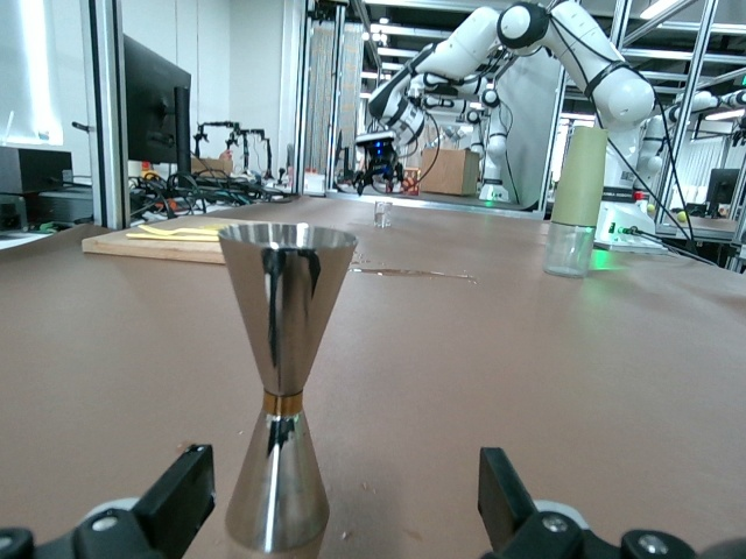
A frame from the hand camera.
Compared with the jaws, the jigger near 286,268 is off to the left.
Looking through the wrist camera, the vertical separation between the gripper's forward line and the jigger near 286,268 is 2.7 in up.
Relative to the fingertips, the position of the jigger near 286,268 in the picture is higher.
